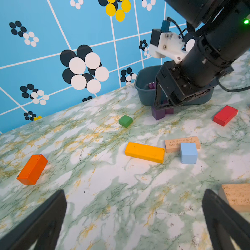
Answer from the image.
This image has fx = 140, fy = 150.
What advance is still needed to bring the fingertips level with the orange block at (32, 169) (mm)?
176 mm
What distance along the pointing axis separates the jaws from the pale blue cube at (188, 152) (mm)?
161 mm
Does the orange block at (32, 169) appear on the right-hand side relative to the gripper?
no
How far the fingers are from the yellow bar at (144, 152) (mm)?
229 mm
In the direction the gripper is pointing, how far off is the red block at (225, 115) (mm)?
256 mm
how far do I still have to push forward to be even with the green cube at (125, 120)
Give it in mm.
300 mm
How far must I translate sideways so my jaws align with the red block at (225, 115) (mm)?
right: 238 mm
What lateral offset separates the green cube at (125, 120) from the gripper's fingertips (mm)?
left: 15 mm
